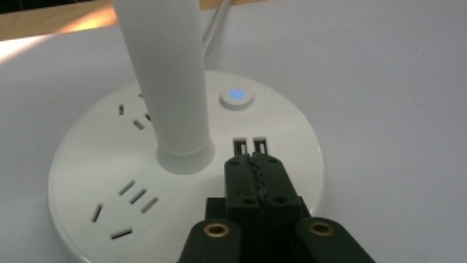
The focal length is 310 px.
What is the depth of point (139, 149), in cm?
13.3
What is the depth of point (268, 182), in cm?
8.6
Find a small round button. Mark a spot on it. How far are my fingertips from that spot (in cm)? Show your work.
Where the fingertips would meet: at (247, 191), depth ≈ 11.4 cm
Small round button: at (237, 97), depth ≈ 14.8 cm
Ahead = object depth - fingertip depth = 14.8 - 11.4 = 3.4 cm
Right of the fingertips ≈ -0.2 cm
Down from the fingertips ≈ -4.3 cm
Distance = sqrt(ahead^2 + right^2 + down^2) = sqrt(3.4^2 + (-0.2)^2 + (-4.3)^2) = 5.5 cm
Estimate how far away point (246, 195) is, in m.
0.08
